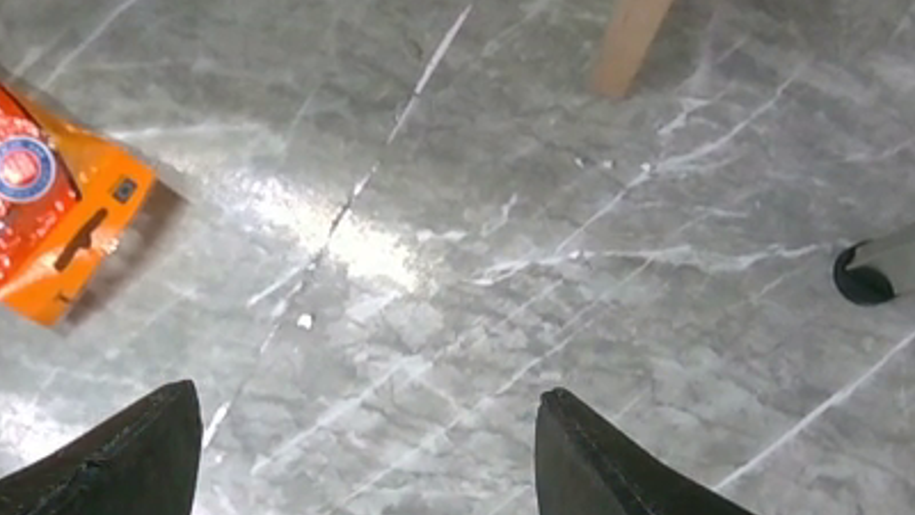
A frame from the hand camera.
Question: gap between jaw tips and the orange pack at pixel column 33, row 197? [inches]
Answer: 9.3 inches

